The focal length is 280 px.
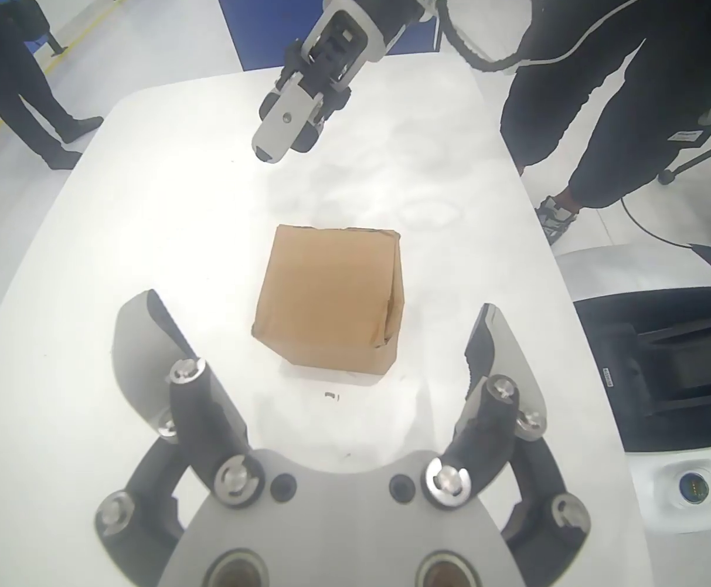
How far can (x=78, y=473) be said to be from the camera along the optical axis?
20.2cm

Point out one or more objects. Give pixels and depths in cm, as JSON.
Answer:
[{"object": "carton", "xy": [330, 301], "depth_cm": 16.4}]

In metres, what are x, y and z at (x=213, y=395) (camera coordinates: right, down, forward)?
(-0.037, 0.027, 0.071)

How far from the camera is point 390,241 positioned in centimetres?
17.6

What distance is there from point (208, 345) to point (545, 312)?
0.30m

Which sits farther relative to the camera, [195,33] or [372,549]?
[195,33]

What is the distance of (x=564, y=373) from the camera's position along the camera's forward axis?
218mm

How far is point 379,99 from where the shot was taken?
0.39 metres

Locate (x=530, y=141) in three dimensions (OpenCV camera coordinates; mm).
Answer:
(510, -442, 808)

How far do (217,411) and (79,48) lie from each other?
4220 mm

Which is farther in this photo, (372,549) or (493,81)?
(493,81)

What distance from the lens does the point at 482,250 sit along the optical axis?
271mm

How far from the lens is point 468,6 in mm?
2068

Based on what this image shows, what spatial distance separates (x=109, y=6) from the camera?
270.8cm

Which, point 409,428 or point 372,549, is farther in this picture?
point 409,428

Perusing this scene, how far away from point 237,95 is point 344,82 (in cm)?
33.6

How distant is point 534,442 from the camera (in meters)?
0.08

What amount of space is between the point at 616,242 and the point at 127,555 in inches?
58.36
